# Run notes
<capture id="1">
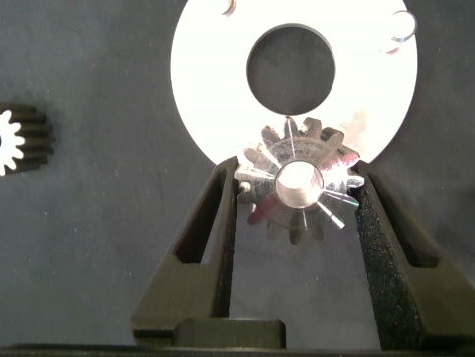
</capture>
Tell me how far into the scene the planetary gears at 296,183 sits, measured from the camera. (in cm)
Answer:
about 10.3 cm
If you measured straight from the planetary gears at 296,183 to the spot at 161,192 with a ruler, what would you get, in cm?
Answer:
about 12.4 cm
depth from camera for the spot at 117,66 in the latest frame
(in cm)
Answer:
about 19.8 cm
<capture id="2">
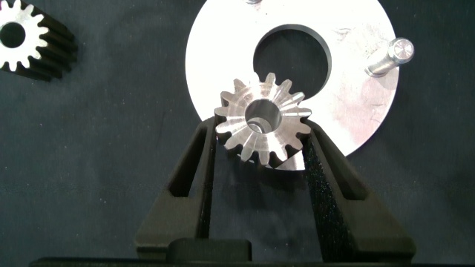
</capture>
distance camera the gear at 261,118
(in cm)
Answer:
about 12.4 cm
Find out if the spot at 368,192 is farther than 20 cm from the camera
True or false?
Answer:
false
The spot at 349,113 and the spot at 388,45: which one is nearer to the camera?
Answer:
the spot at 388,45
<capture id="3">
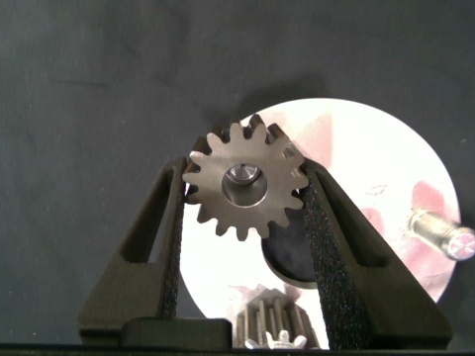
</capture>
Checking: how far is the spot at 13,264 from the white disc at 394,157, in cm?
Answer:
about 20.9 cm
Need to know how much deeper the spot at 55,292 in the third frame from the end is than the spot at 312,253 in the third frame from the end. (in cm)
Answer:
about 3.0 cm
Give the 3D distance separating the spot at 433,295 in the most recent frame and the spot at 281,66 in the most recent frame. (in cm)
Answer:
about 13.9 cm
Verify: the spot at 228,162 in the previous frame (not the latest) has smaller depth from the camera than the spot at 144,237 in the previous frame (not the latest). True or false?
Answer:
false
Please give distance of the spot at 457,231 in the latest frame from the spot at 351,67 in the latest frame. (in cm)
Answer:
about 8.4 cm
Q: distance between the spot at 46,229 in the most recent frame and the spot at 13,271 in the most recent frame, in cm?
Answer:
about 3.4 cm
